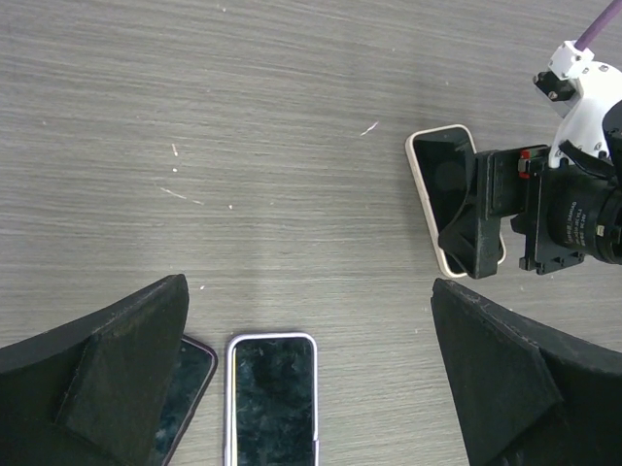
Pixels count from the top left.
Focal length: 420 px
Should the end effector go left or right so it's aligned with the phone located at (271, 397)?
Left, as far as I can tell.

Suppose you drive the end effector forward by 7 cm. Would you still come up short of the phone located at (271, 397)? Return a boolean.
False

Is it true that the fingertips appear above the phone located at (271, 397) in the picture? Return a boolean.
True.

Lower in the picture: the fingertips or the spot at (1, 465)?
The spot at (1, 465) is lower in the picture.

